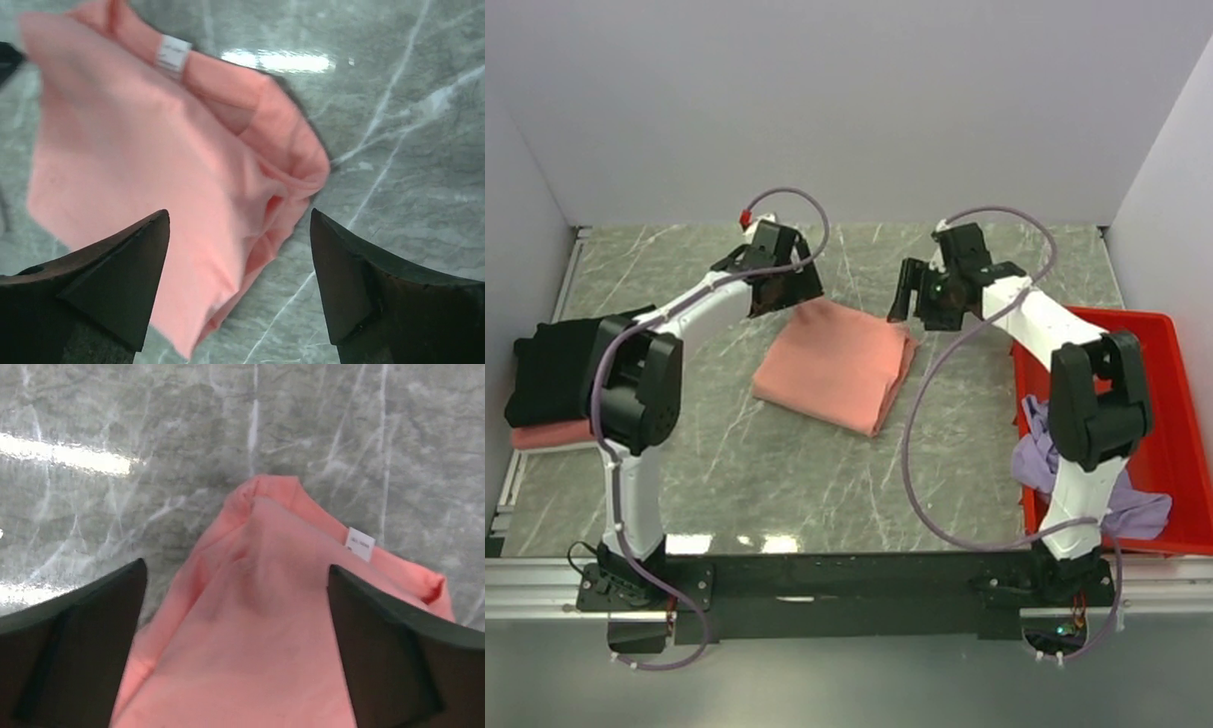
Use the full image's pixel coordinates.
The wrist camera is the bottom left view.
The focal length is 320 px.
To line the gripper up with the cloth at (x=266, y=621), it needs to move 0.017 m to the right.
